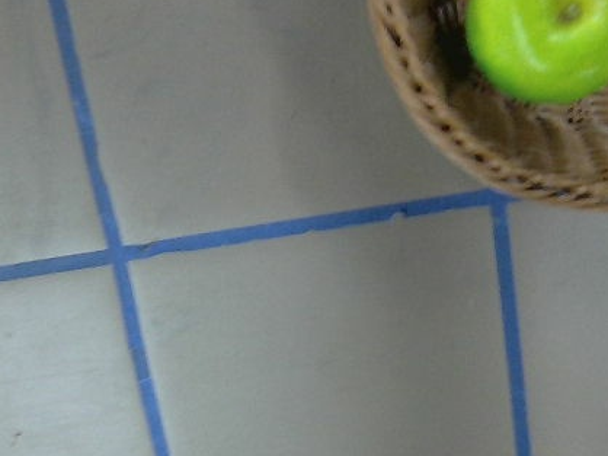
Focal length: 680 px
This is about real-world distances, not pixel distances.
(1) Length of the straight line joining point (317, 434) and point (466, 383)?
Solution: About 10.2 cm
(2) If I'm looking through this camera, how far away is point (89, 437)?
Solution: About 44.0 cm
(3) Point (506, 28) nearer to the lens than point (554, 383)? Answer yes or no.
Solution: Yes
